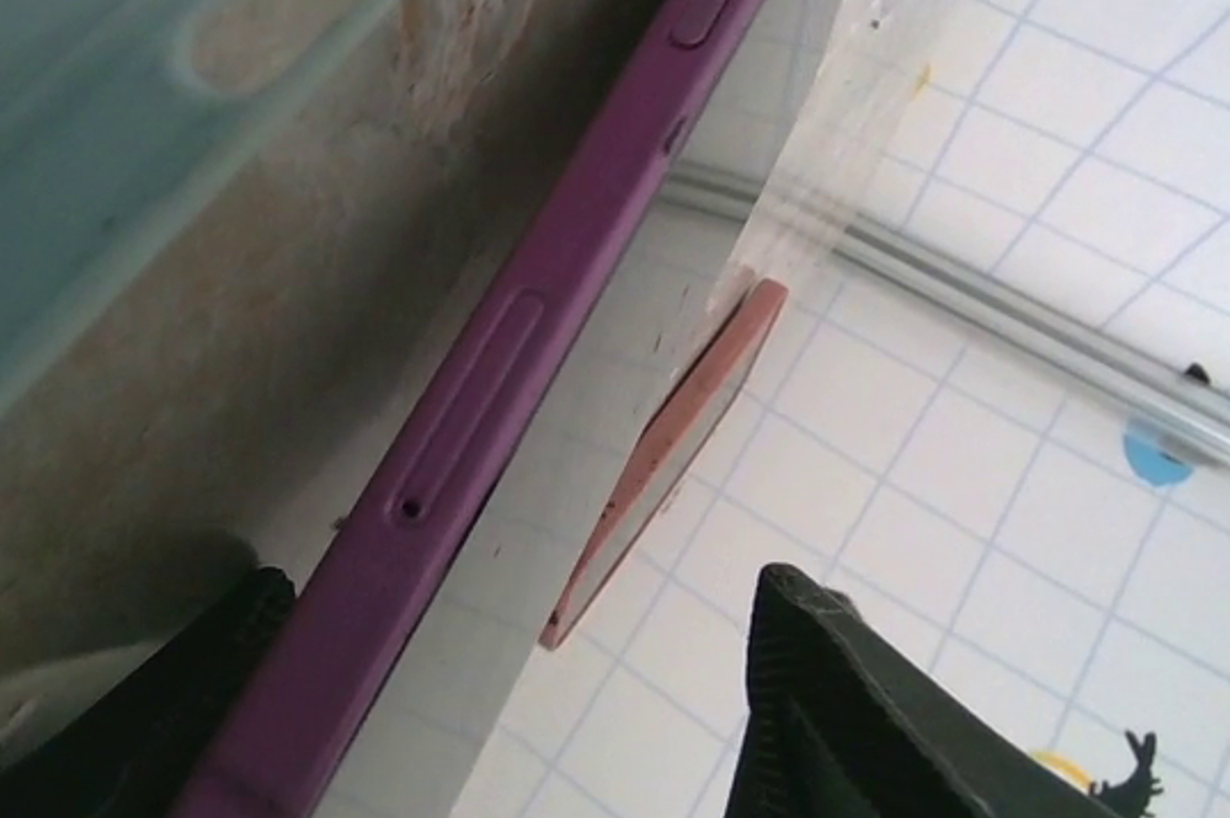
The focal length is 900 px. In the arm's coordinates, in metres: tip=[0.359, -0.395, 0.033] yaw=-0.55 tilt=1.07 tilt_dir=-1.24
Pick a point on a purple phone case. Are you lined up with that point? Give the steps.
Purple phone case: at (252, 794)
Spot straight below the gripper: (343, 485)
Gap right in the image ≈ -0.024 m
Gap up in the image ≈ 0.028 m, ignoring height (the point only appears below the landing spot because of the viewpoint)
Image right, in the arm's axes = (cos(yaw), sin(yaw)) = (cos(-0.55), sin(-0.55)) = (0.853, -0.523)
Image up, in the arm's axes = (-sin(yaw), cos(yaw)) = (0.523, 0.853)
Move = gap right * image right + gap up * image up = -0.024 * (0.853, -0.523) + 0.028 * (0.523, 0.853) = (-0.006, 0.036) m
New position = tip + move = (0.359, -0.395) + (-0.006, 0.036) = (0.353, -0.359) m
Distance to move = sqrt((-0.006)^2 + 0.036^2) = 0.036 m
Lined up (within 0.02 m)? 0.036 >= 0.02, so no
